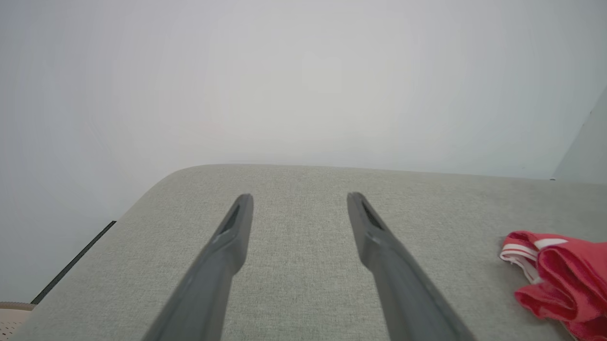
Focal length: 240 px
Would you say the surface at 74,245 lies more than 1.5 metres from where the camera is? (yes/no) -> No
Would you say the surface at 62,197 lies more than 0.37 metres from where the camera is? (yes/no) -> Yes
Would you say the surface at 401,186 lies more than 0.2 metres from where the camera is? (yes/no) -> Yes
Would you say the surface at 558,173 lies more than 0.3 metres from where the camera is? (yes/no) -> Yes
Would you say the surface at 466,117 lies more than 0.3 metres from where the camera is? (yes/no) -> Yes
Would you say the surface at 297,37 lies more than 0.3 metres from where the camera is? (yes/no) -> Yes
